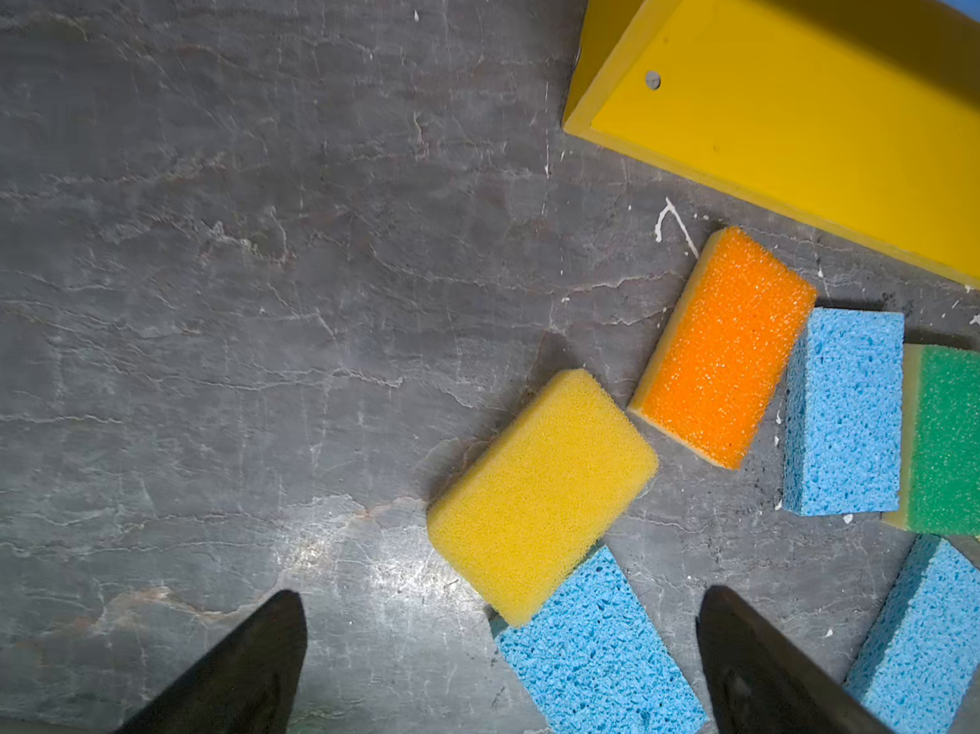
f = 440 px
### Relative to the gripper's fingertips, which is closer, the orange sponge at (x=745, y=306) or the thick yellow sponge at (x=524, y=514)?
The thick yellow sponge

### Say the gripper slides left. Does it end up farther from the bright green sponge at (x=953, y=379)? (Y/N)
Y

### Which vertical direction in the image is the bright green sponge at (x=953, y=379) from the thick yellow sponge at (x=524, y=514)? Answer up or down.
Up

